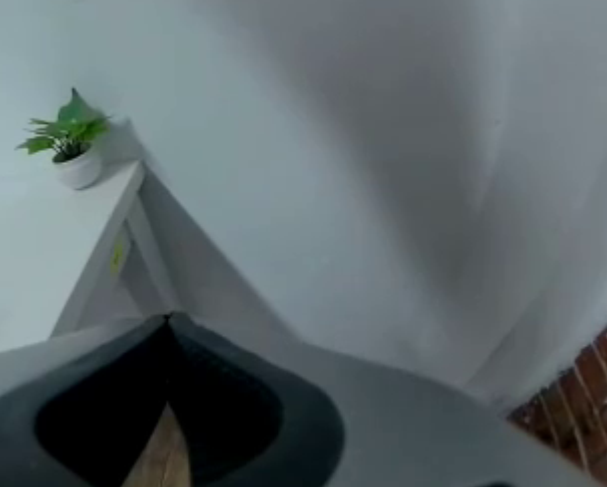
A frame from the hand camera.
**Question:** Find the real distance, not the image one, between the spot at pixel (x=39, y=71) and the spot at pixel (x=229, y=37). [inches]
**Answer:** approximately 9.1 inches

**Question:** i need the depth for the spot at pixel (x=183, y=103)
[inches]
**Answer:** approximately 11.2 inches

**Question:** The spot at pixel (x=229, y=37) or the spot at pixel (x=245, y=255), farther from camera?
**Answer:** the spot at pixel (x=245, y=255)

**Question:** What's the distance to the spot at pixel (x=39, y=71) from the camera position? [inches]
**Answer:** approximately 8.4 inches

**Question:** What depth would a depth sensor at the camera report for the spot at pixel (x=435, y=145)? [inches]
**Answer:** approximately 14.7 inches

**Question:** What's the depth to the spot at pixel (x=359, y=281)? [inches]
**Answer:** approximately 20.3 inches

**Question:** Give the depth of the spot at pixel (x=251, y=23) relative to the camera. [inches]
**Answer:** approximately 9.6 inches

